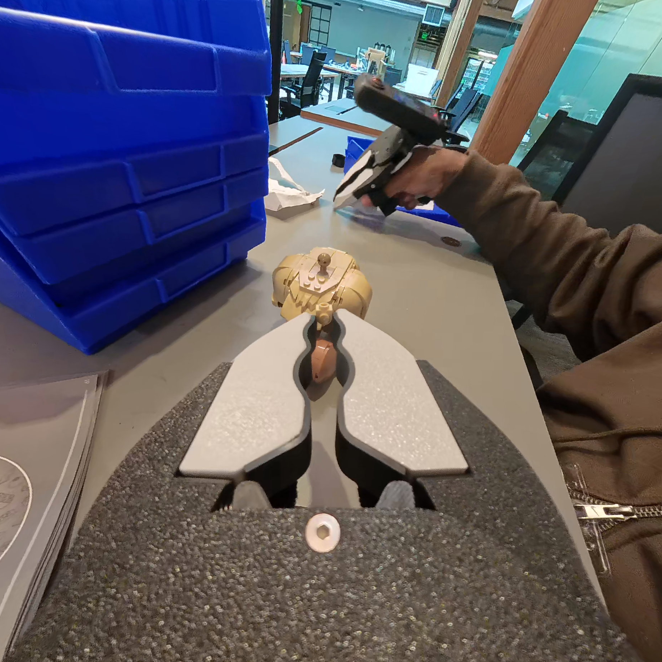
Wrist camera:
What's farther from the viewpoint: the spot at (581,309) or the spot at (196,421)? The spot at (581,309) is farther.
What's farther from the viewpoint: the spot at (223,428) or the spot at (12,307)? The spot at (12,307) is farther.
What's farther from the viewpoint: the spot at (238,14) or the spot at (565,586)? The spot at (238,14) is farther.
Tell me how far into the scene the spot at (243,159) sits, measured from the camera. The spot at (243,159) sits about 242 millimetres away.
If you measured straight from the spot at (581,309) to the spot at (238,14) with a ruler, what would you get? My estimate is 503 millimetres.
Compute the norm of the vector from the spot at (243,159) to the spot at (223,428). 242 millimetres
